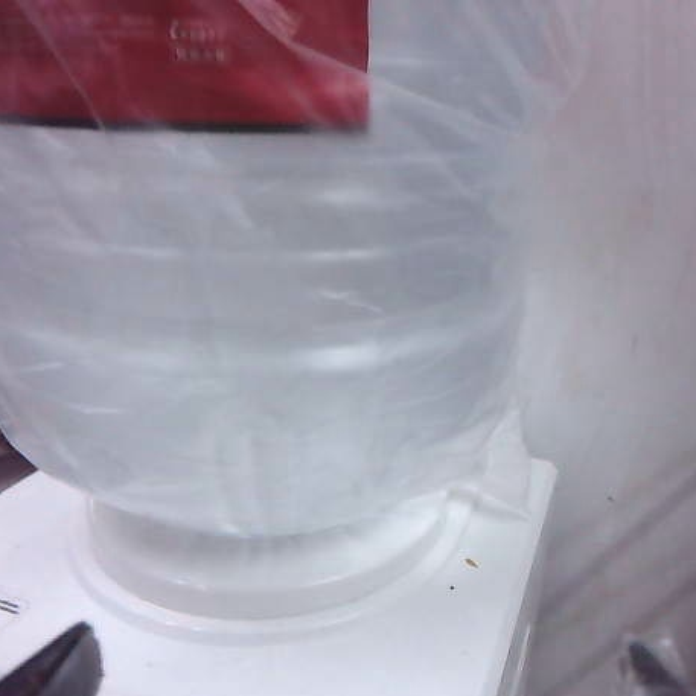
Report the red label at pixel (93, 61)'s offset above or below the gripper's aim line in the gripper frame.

Up by 5.1 cm.

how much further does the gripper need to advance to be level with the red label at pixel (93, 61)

~15.0 cm.

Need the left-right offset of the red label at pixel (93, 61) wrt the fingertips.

Left by 8.7 cm.

